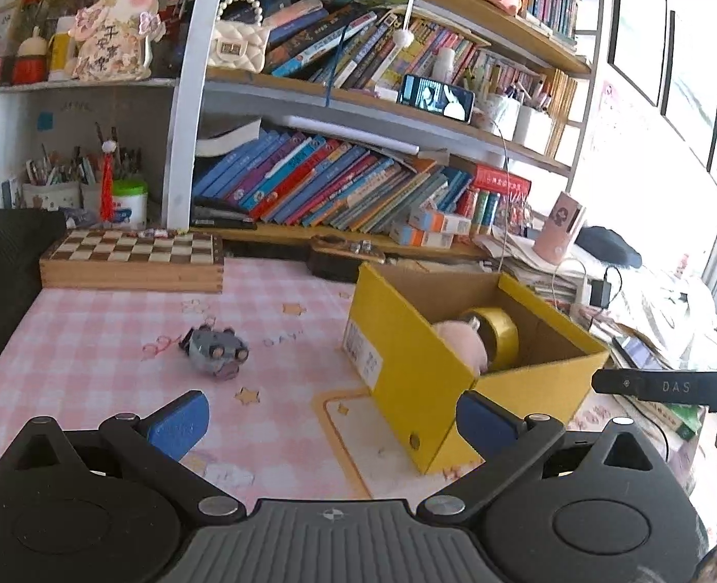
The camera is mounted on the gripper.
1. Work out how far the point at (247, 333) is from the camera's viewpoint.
The point at (247, 333) sits about 47.0 centimetres away.
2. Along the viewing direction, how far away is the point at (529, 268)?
Around 79.6 centimetres.
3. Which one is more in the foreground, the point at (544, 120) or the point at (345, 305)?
The nearer one is the point at (345, 305).
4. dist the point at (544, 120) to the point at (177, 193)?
Estimated: 82.3 centimetres.
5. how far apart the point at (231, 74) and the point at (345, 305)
Around 43.5 centimetres, point to point.
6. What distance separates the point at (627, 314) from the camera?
135.0 centimetres.
